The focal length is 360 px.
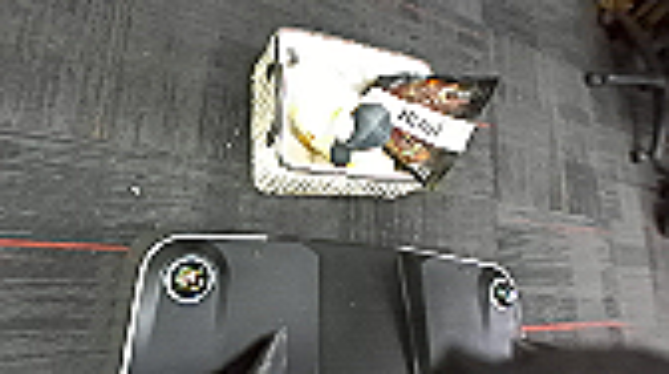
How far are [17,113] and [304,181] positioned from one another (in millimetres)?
504

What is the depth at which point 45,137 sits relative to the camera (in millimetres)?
615

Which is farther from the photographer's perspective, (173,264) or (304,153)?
(304,153)

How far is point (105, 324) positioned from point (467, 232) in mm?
905

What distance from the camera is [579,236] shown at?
1288 mm

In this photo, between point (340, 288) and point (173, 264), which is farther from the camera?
point (340, 288)

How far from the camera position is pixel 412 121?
2.535ft

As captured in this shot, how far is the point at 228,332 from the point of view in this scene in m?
0.436

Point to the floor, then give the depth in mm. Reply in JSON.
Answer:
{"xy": [121, 121], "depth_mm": 674}

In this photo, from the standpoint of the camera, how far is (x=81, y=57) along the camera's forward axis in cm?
66.2

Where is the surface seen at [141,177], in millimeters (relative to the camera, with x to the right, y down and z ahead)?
(-357, -38, 674)

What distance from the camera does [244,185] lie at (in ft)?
2.508

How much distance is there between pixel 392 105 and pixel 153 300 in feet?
2.017

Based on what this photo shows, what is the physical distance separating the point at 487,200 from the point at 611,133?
886mm

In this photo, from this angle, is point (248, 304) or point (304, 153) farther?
point (304, 153)

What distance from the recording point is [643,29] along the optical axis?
5.402 ft

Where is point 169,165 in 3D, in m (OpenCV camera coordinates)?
(-0.316, -0.063, 0.701)

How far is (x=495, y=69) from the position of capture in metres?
1.234
